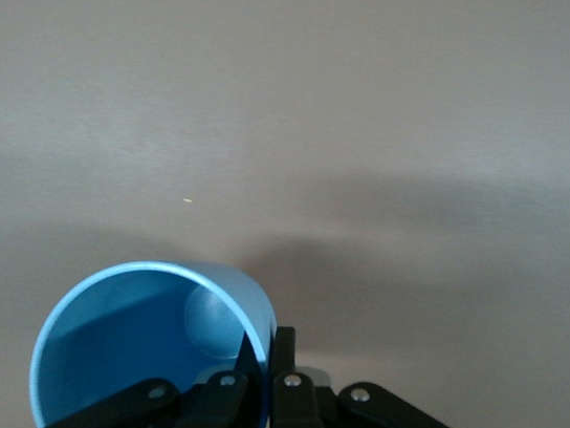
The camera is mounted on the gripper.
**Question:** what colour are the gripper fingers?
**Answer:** The gripper fingers are black.

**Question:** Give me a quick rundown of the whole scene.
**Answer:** A black gripper at the bottom edge has one finger inside a blue cup and another outside it, at the rim. The cup is at the lower left with its open end facing the camera. The rest is a plain greyish surface with soft shadows and one tiny pale speck.

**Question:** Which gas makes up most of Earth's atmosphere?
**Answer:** Nitrogen

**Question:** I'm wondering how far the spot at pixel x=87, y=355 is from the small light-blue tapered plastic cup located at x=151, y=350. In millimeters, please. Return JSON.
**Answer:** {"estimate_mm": 40}

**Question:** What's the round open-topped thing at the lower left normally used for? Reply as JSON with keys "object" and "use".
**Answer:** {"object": "cup", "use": "holding drinks"}

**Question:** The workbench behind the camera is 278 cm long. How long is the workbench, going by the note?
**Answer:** 278 cm

